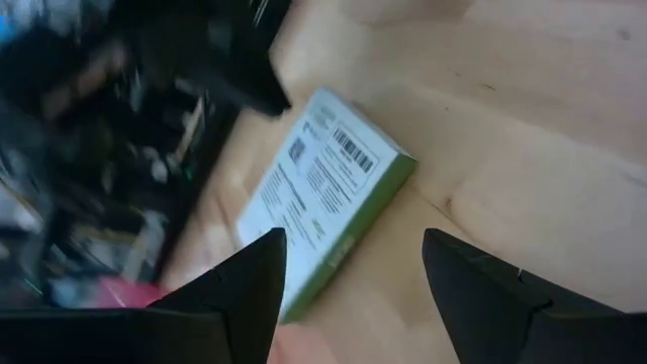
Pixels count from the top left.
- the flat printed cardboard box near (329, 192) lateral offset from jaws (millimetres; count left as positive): 9
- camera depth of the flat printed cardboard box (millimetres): 167
